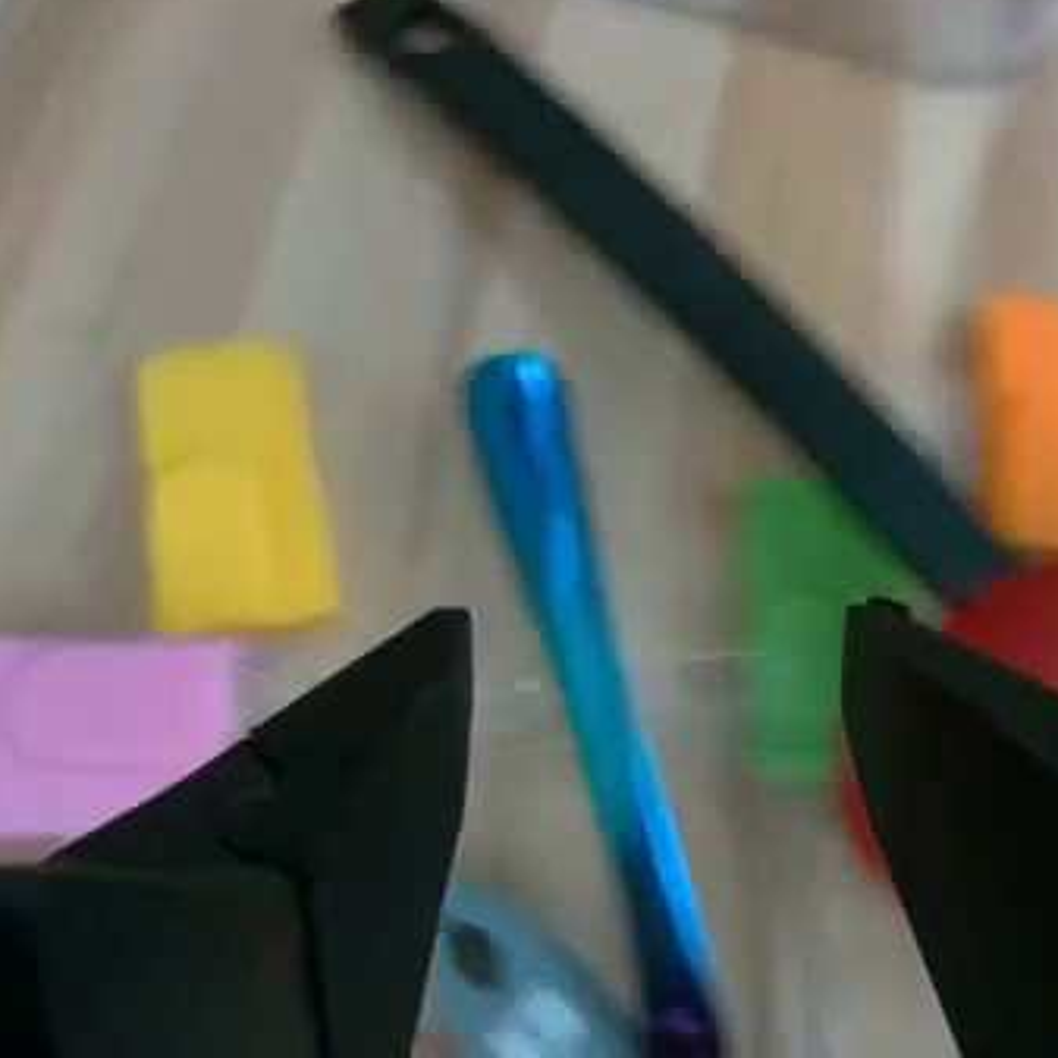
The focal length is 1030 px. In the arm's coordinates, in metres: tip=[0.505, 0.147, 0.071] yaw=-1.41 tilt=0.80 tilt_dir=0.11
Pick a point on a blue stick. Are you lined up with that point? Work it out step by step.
Blue stick: at (563, 635)
Going straight down, the gripper lands at: (624, 784)
Gap right in the image ≈ -0.011 m
Gap up in the image ≈ 0.026 m
Image right, in the arm's axes = (cos(yaw), sin(yaw)) = (cos(-1.41), sin(-1.41)) = (0.160, -0.987)
Image up, in the arm's axes = (-sin(yaw), cos(yaw)) = (0.987, 0.160)
Move = gap right * image right + gap up * image up = -0.011 * (0.160, -0.987) + 0.026 * (0.987, 0.160) = (0.024, 0.015) m
Target = tip + move = (0.505, 0.147) + (0.024, 0.015) = (0.529, 0.162) m
Length of the move = sqrt(0.024^2 + 0.015^2) = 0.028 m
Lined up (within 0.02 m)? 0.028 >= 0.02, so no
